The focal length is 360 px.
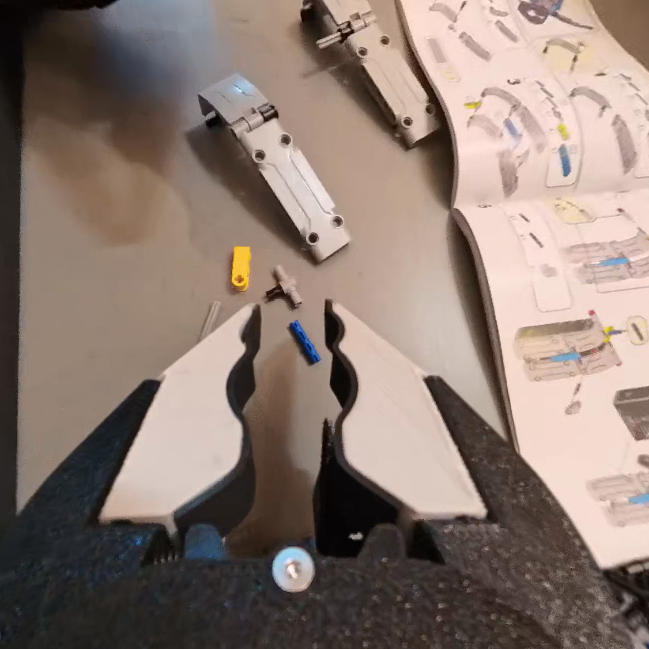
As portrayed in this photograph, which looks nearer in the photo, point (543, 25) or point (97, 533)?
point (97, 533)

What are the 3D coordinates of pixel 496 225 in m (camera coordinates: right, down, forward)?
(0.089, -0.052, 0.198)

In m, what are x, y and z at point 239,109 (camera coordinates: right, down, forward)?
(-0.044, -0.108, 0.182)

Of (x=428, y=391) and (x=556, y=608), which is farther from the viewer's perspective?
(x=428, y=391)

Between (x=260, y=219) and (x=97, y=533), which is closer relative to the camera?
(x=97, y=533)

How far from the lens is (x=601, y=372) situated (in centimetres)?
18.7

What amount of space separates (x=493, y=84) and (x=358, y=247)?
0.12m

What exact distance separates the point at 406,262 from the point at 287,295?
0.223 feet

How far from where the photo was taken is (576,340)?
187mm

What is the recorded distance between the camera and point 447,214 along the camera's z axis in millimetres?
212

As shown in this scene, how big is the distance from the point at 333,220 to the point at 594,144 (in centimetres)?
15.0

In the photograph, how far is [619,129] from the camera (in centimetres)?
21.4

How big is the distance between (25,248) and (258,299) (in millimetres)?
126

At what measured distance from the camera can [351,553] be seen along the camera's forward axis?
15.5 cm

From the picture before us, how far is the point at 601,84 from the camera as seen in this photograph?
0.734ft

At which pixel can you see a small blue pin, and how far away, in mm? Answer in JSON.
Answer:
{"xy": [304, 341], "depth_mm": 177}

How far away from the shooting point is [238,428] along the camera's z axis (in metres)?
0.08

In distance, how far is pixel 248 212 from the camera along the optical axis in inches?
7.85

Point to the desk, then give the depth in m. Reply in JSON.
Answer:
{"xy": [131, 202], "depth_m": 0.193}
